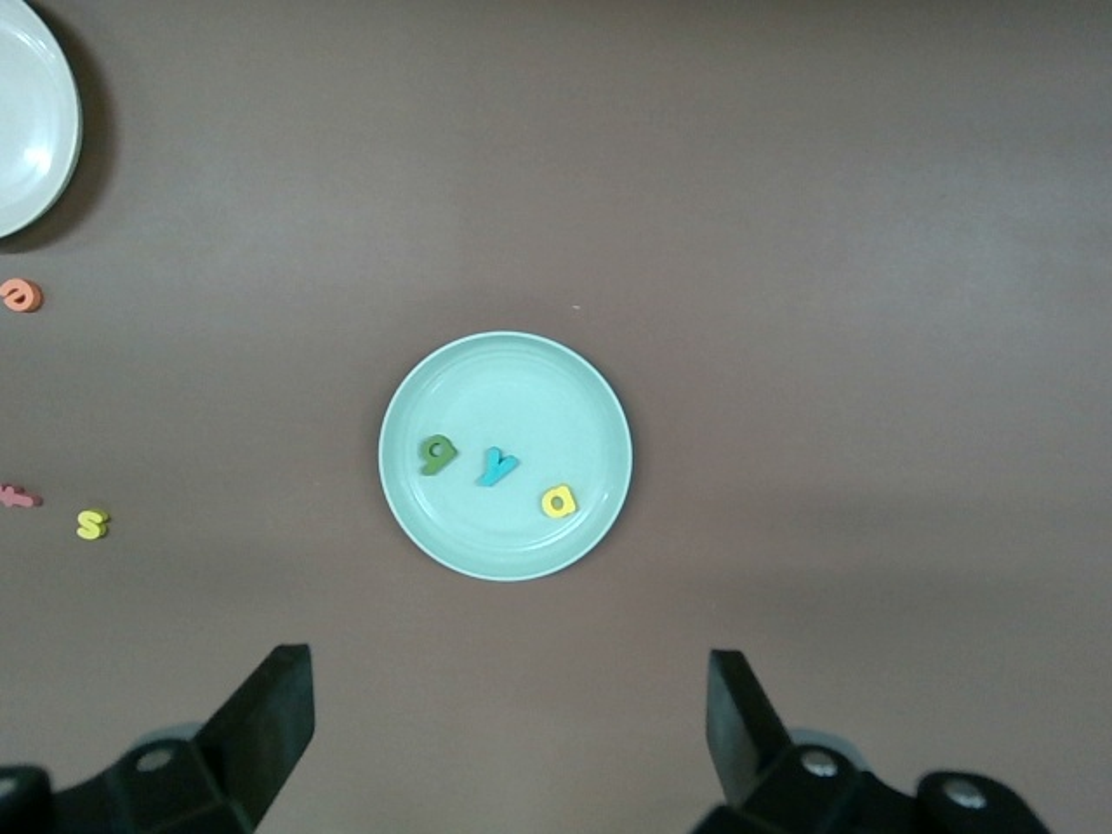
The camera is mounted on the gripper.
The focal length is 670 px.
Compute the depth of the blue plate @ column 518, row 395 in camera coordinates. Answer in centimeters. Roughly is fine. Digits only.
54
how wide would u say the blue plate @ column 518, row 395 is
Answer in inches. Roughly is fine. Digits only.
8
